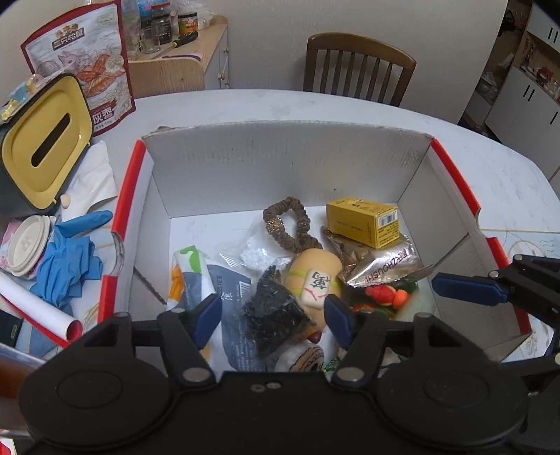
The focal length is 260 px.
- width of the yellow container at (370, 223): 0.038m
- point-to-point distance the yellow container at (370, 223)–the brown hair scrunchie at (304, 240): 0.057m
